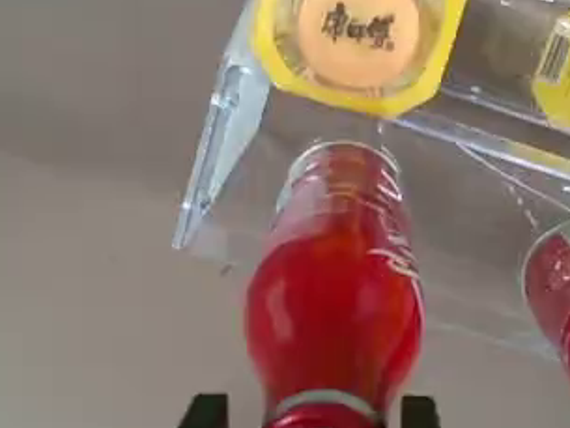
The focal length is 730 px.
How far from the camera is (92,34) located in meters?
0.488

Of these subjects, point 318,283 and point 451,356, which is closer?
point 318,283

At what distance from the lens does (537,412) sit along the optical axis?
21.46 inches

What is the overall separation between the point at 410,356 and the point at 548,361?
396mm

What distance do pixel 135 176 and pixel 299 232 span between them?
33.7 centimetres

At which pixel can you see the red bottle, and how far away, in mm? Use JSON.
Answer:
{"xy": [335, 281], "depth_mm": 179}

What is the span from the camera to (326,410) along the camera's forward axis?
0.143 meters

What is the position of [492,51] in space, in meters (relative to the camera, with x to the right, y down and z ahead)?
(0.134, -0.105, 0.455)

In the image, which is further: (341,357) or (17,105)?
(17,105)

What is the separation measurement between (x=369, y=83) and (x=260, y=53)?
61 mm

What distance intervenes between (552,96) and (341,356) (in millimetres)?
232

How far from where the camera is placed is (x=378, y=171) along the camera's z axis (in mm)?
279

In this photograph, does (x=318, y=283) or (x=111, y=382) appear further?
(x=111, y=382)

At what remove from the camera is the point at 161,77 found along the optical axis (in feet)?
1.616

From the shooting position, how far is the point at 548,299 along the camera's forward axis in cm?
27.3

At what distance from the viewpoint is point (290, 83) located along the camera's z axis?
0.719 feet

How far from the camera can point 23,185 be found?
1.738ft

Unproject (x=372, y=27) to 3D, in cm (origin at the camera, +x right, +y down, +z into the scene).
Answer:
(2.0, -4.3, 16.5)
